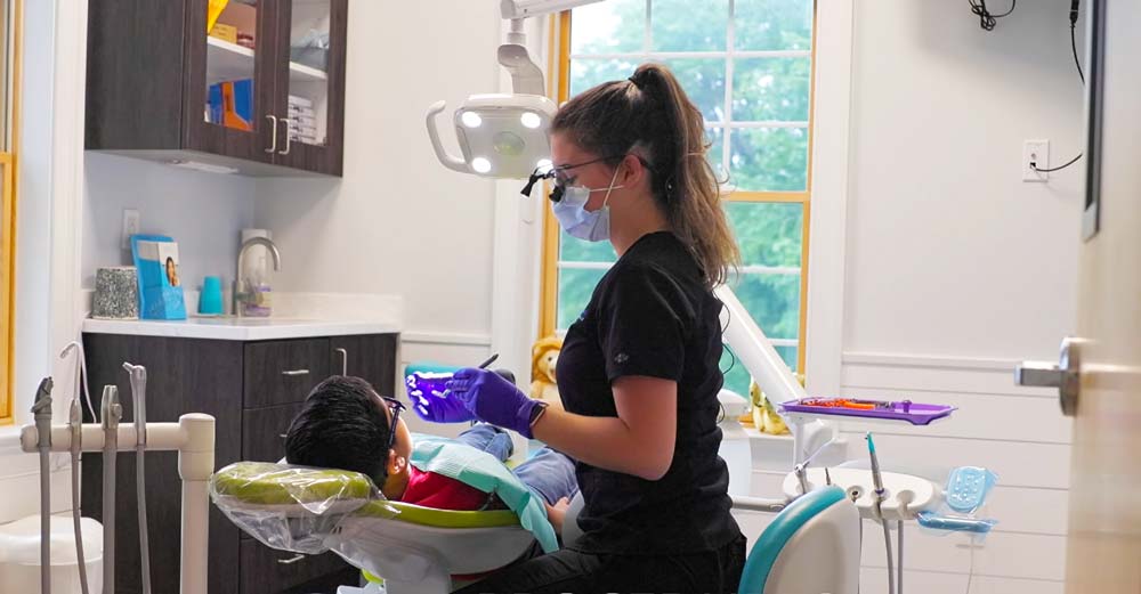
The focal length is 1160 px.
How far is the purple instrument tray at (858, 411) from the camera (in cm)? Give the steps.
Edges: (787, 401), (949, 416)
Physical size ≈ 29.9 cm
Size in the image = √((949 − 787)² + (416 − 401)²) = 163 px
Depth = focal length × physical size ÷ size in the image = 1160 × 29.9 ÷ 163 = 212.8 cm
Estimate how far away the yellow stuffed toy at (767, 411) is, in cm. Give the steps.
Edges: (750, 382), (787, 434)
Physical size ≈ 20.1 cm
Size in the image = √((787 − 750)² + (434 − 382)²) = 64 px
Depth = focal length × physical size ÷ size in the image = 1160 × 20.1 ÷ 64 = 364.3 cm
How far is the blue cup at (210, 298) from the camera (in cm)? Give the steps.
Edges: (210, 275), (210, 315)
Physical size ≈ 13.4 cm
Size in the image = 315 − 275 = 40 px
Depth = focal length × physical size ÷ size in the image = 1160 × 13.4 ÷ 40 = 388.6 cm
